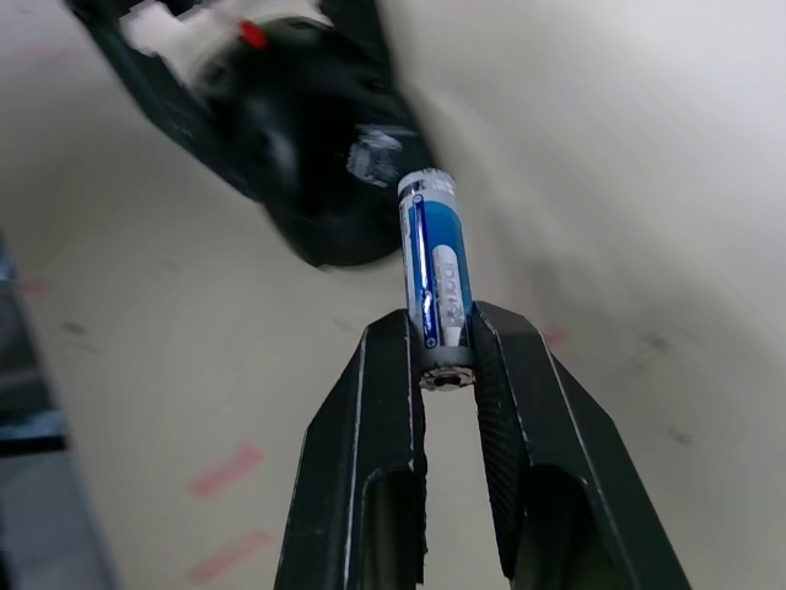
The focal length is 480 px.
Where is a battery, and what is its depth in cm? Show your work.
Pixel: (432, 240)
Edges: (406, 282), (467, 277)
Span in pixels = sqrt((467 - 406)^2 + (282 - 277)^2) = 61 px
Physical span: about 1.3 cm
Distance = focal length * physical span / span in pixels = 480 * 1.3 / 61 = 10.2 cm
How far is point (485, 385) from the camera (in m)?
0.081
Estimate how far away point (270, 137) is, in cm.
14.7
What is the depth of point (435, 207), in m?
0.113
